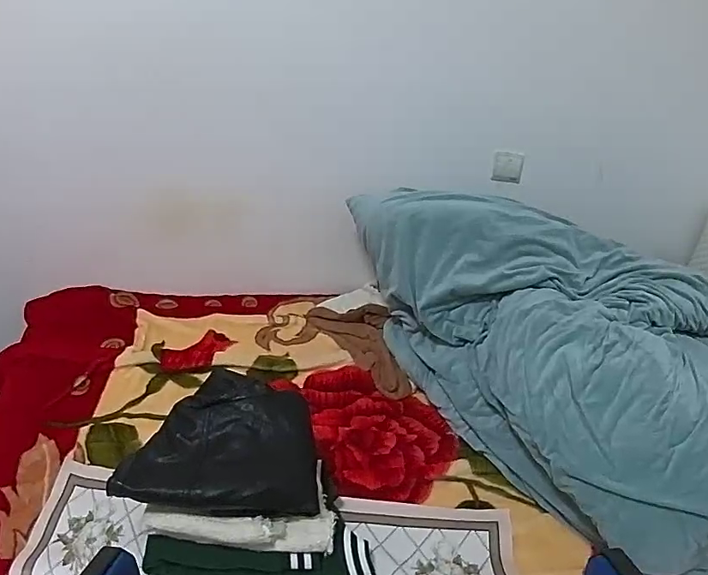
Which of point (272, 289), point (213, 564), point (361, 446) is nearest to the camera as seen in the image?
point (213, 564)

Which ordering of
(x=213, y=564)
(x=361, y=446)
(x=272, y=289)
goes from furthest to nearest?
(x=272, y=289) > (x=361, y=446) > (x=213, y=564)

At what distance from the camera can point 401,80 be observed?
1297mm

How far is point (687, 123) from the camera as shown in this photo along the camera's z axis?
1.39m

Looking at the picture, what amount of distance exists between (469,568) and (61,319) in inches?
48.16

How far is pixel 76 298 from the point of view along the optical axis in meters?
1.41

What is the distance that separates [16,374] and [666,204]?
77.31 inches

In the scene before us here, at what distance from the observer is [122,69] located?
1174 millimetres

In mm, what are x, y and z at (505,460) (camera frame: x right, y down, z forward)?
(305, 339, 1000)

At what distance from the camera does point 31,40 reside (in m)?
1.08

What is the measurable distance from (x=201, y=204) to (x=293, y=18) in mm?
547

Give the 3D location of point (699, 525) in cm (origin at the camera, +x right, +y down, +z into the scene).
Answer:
(61.1, 38.3, 72.0)

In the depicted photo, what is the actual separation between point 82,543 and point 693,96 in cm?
193.2

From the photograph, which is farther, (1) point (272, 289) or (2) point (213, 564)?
(1) point (272, 289)

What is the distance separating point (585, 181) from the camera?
1501mm

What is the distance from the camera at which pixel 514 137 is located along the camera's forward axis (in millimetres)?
1410

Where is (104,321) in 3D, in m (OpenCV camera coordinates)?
(-0.681, 0.069, 1.351)

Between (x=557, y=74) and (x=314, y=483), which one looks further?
(x=557, y=74)

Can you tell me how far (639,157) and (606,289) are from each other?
1.942 feet

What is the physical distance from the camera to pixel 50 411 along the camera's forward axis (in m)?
1.04

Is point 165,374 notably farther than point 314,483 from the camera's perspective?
Yes

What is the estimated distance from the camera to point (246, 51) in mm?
1209

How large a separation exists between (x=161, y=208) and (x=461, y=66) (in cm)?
86.8
